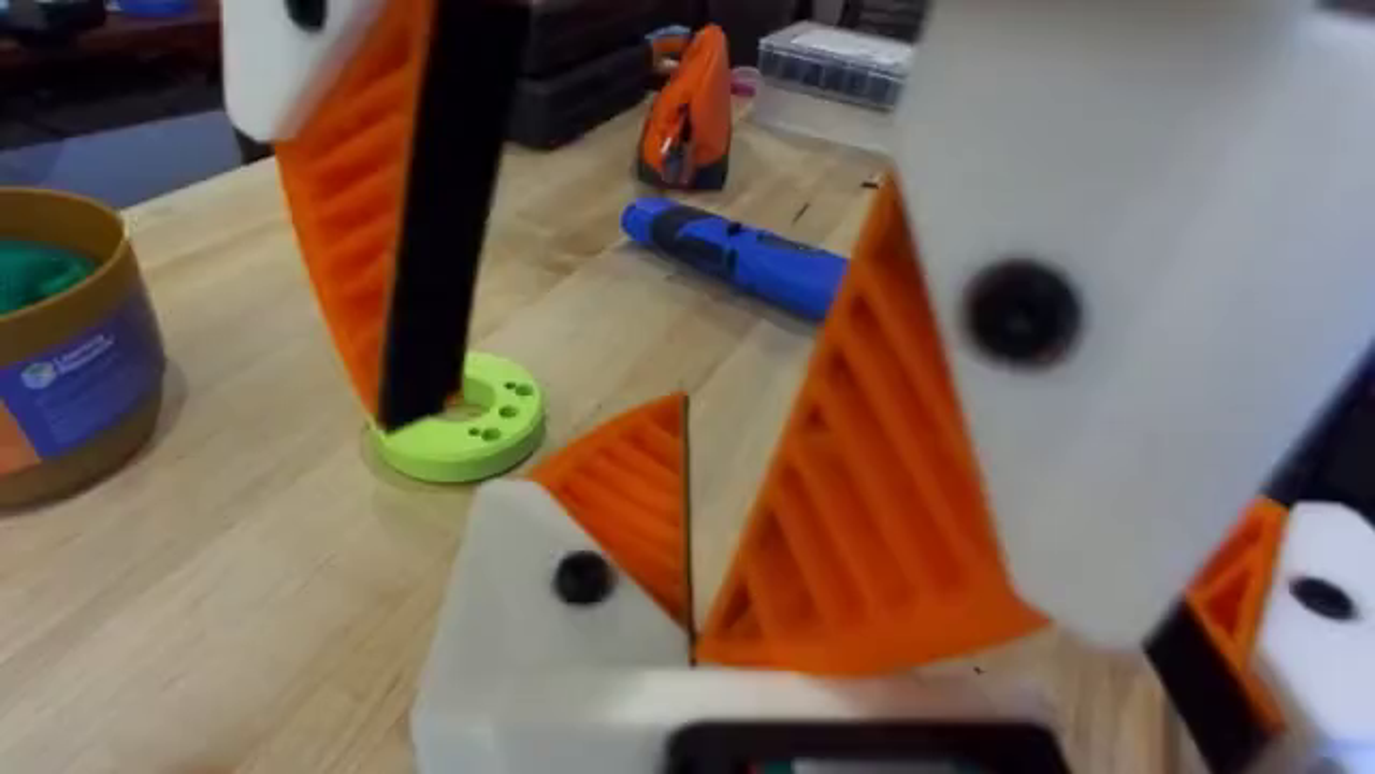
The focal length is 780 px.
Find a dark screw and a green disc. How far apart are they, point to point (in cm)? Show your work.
Dark screw: pixel (585, 577), depth: about 11.0 cm
Green disc: pixel (465, 443), depth: about 38.3 cm
Gap across the image: about 9.2 cm
Depth gap = 38.3 - 11.0 = 27.3 cm
Straight-line distance = sqrt(gap across the image^2 + depth gap^2) = sqrt(9.2^2 + 27.3^2) = 28.8 cm
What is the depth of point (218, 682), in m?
0.29
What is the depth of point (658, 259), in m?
0.59
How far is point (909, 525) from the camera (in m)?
0.11
